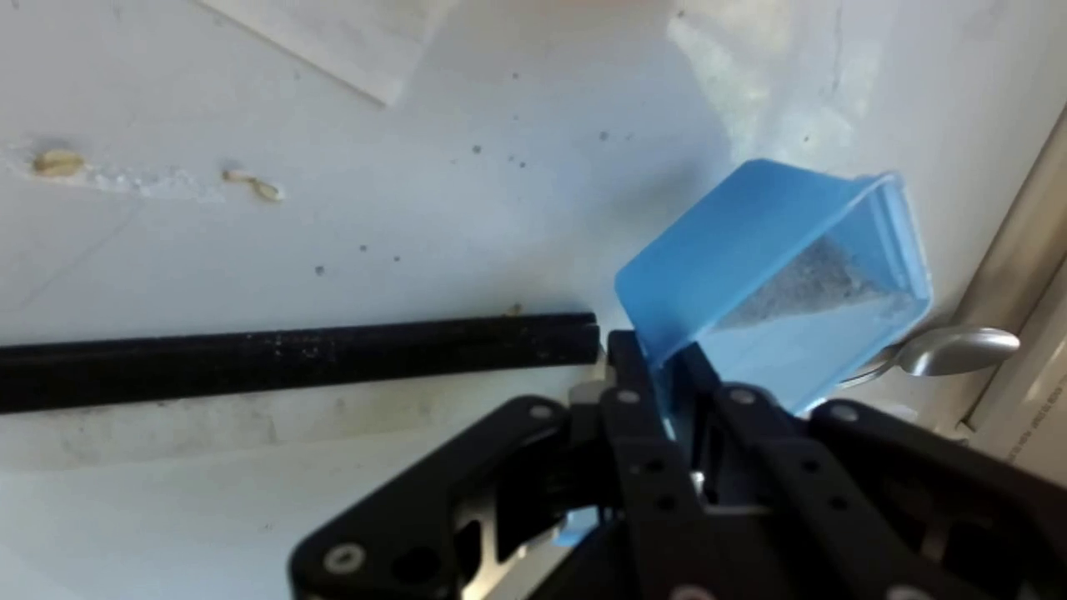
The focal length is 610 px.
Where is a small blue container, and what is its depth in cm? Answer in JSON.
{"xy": [746, 233], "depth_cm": 15.5}
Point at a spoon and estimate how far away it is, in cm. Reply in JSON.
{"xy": [959, 351], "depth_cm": 28.3}
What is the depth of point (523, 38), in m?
0.152
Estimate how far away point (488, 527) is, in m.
0.103
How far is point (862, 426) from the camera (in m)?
0.115
